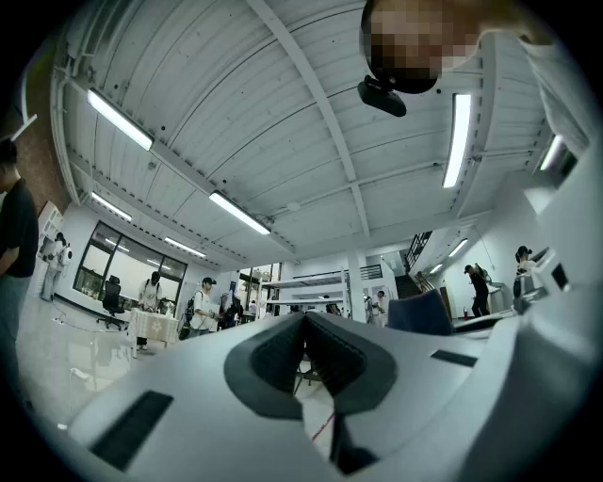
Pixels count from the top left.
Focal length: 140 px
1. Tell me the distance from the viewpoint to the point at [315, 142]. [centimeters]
~146.8 centimeters
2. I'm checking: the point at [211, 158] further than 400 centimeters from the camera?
no
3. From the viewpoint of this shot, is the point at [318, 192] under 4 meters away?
yes
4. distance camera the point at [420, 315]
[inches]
~4.3 inches
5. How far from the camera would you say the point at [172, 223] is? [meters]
~2.779 meters
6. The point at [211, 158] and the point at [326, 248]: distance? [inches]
~113.8 inches
